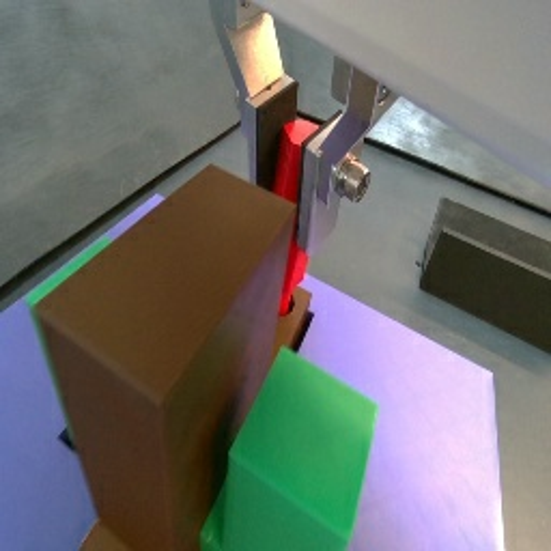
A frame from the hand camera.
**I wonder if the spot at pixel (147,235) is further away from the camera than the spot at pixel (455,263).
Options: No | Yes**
No

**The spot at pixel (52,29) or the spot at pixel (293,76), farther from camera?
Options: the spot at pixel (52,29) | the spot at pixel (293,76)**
the spot at pixel (293,76)

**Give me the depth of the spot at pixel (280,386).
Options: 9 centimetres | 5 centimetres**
9 centimetres

